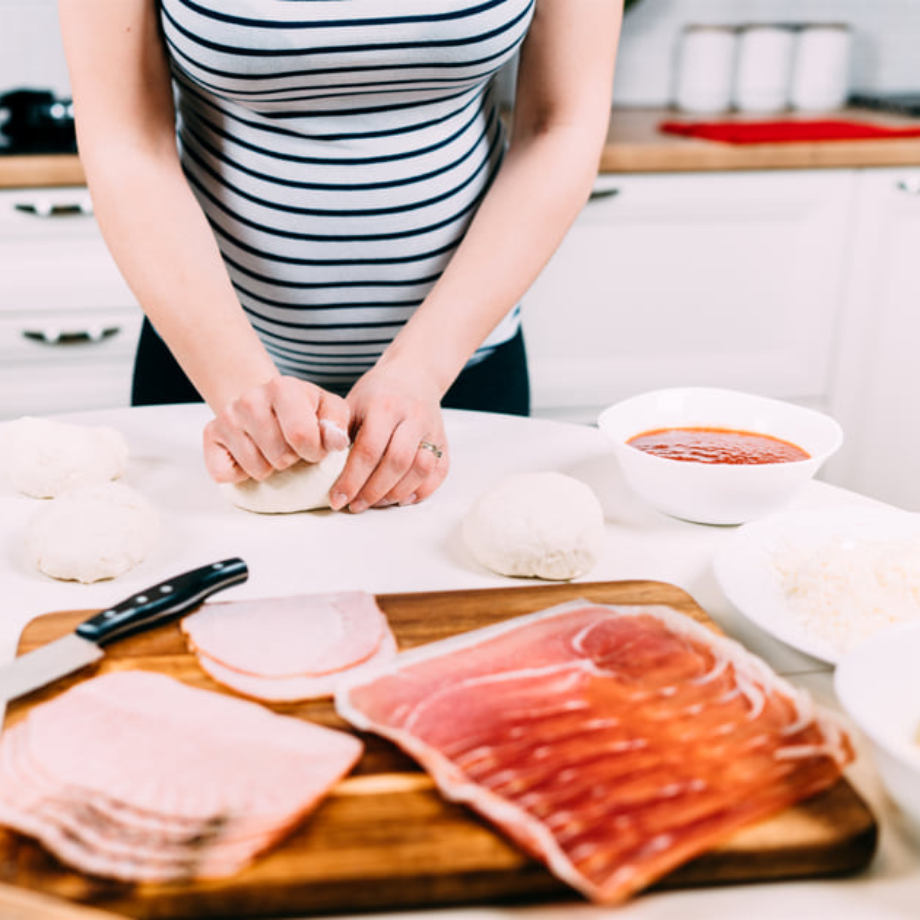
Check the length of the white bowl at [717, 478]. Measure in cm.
15 centimetres

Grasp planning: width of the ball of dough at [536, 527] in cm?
9 centimetres

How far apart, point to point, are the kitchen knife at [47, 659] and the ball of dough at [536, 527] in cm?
32 centimetres

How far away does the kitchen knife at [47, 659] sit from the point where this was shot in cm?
87 centimetres

